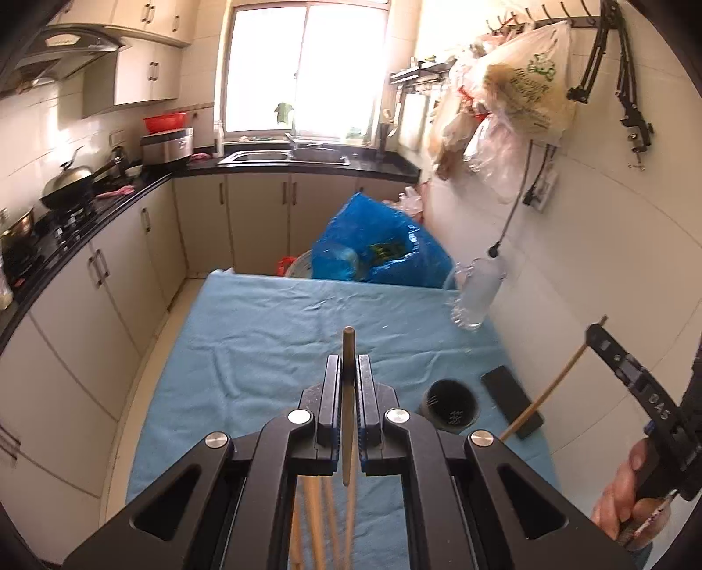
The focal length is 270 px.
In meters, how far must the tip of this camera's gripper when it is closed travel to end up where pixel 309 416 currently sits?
0.055

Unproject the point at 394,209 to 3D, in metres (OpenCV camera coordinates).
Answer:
(0.153, -0.280, 0.863)

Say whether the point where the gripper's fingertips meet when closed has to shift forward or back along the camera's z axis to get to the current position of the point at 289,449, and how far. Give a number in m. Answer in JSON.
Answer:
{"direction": "back", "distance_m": 0.065}

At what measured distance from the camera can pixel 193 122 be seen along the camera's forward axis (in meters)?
1.449

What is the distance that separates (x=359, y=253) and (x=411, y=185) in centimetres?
78.6

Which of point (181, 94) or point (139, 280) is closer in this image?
point (139, 280)

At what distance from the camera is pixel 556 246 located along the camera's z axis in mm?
503

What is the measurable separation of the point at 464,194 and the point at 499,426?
2.791 feet

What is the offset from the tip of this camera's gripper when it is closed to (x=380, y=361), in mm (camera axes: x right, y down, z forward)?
(60, 92, 357)

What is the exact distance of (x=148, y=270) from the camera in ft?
3.707

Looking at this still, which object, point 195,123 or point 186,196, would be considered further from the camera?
point 195,123

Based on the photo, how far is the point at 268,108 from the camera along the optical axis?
62.57 inches

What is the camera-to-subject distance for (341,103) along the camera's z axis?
5.279 feet

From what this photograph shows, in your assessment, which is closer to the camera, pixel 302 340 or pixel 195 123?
pixel 302 340

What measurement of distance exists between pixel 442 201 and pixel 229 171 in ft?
3.689

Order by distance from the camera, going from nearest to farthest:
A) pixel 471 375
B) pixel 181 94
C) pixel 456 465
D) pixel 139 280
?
pixel 456 465, pixel 471 375, pixel 139 280, pixel 181 94

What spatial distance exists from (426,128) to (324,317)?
128.8 cm

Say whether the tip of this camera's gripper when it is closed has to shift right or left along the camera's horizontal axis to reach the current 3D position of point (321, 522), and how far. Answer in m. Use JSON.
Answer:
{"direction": "left", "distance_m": 0.035}

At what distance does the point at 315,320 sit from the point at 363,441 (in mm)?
487

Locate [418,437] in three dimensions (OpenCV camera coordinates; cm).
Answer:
(2.0, 4.1, 6.7)

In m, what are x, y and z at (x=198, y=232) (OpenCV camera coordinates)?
(-0.950, -0.385, 1.488)

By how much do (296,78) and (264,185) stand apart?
37.64 inches

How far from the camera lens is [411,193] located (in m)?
1.220

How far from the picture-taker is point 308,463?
6.4cm

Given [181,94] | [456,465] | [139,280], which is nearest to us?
[456,465]

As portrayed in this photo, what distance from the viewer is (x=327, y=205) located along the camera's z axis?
1473 millimetres

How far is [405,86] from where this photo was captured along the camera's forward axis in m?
1.336
